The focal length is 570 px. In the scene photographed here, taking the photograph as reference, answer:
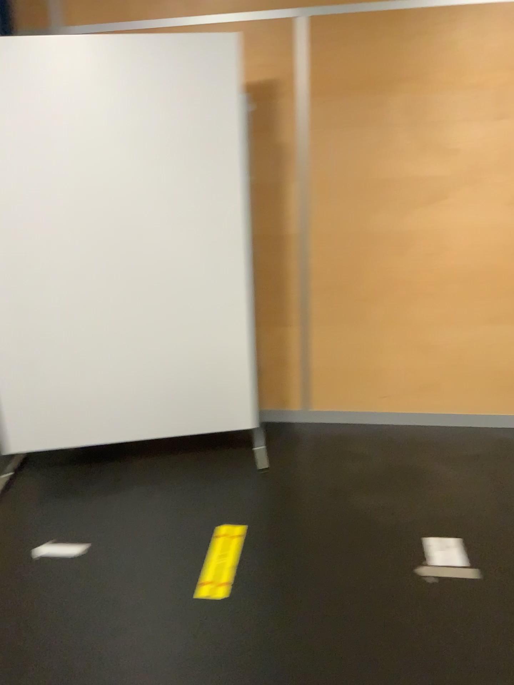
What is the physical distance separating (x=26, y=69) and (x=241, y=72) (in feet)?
2.82

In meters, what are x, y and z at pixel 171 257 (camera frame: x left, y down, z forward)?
(0.38, -0.35, 2.59)

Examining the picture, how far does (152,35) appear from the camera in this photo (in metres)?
2.32

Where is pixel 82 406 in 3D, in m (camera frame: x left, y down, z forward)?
(0.83, 0.34, 2.73)

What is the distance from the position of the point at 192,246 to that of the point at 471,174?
53.6 inches

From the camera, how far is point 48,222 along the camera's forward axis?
8.10ft

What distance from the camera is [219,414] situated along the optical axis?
2883mm

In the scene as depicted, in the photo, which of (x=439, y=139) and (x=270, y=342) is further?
(x=270, y=342)

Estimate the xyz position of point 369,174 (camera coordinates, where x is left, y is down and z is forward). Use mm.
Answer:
(-555, -788, 2791)

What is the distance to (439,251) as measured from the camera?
2.85m

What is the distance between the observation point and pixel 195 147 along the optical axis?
2451mm

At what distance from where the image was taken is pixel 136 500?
8.38 feet

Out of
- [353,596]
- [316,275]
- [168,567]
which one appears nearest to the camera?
[353,596]

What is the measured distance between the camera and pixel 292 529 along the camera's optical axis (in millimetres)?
2318

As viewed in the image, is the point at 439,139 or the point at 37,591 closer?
the point at 37,591

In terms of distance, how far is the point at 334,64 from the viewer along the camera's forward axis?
266cm

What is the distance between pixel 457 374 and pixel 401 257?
71cm

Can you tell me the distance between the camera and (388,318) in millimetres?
3002

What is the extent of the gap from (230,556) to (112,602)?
449 mm

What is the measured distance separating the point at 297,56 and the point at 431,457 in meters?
2.02

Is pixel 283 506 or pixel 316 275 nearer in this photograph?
pixel 283 506

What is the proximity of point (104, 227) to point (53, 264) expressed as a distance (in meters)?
0.28

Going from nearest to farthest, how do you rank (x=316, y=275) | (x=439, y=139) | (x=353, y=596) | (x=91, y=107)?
1. (x=353, y=596)
2. (x=91, y=107)
3. (x=439, y=139)
4. (x=316, y=275)
